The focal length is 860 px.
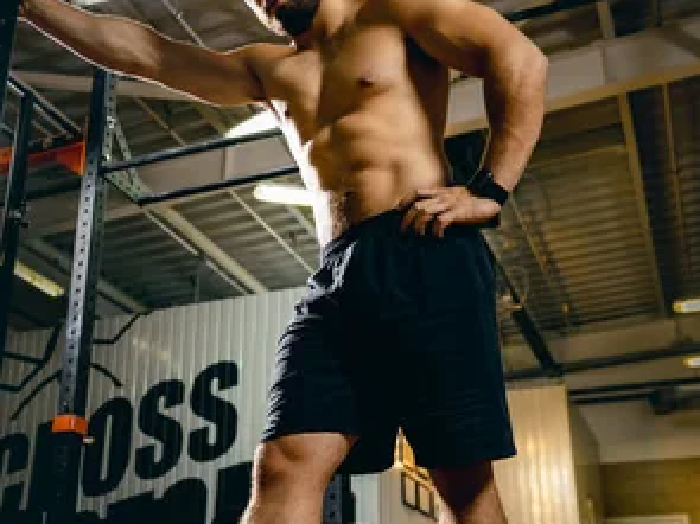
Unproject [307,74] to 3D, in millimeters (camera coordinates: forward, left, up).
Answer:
(1863, 94, 397)

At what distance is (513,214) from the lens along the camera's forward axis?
847 cm

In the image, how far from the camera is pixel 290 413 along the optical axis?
1513 mm

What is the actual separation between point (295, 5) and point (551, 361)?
951 cm

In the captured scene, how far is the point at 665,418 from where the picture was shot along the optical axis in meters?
12.0

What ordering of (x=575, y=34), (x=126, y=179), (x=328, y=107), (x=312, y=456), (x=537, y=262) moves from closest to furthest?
(x=312, y=456)
(x=328, y=107)
(x=126, y=179)
(x=575, y=34)
(x=537, y=262)

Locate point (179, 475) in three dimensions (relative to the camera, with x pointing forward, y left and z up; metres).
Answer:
(7.24, 1.47, -1.84)

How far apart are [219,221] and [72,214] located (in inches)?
57.6

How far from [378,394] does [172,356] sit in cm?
644

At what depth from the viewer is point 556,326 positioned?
1109cm

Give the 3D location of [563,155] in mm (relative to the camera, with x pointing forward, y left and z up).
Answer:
(7654, -1828, 909)

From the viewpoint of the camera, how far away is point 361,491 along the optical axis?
720 centimetres

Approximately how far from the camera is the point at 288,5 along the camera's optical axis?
6.06ft

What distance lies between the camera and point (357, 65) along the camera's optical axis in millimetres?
1799

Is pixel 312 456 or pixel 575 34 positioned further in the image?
pixel 575 34

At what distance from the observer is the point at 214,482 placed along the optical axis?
709 cm

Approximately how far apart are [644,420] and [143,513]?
7616 mm

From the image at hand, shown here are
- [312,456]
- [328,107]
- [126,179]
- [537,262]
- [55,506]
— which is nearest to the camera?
[312,456]

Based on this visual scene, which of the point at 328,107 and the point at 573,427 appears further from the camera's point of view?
the point at 573,427

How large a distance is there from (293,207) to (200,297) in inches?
104

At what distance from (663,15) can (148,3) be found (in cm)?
361

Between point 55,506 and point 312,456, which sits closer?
point 312,456

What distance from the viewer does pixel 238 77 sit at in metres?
1.95
